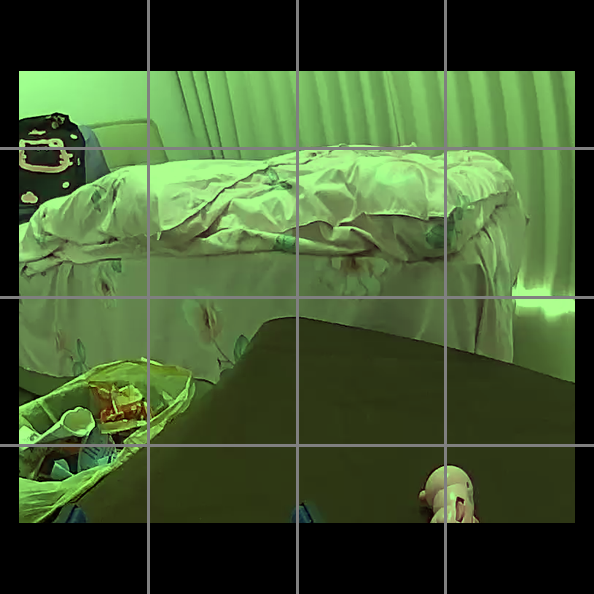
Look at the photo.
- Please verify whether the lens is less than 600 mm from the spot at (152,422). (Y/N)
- Y
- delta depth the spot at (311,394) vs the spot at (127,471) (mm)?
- Approximately 114 mm
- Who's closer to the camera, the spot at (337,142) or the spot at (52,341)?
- The spot at (52,341)
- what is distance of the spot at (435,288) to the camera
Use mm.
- Approximately 604 mm
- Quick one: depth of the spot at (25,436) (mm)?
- Approximately 386 mm
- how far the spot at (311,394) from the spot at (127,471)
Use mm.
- Approximately 192 mm
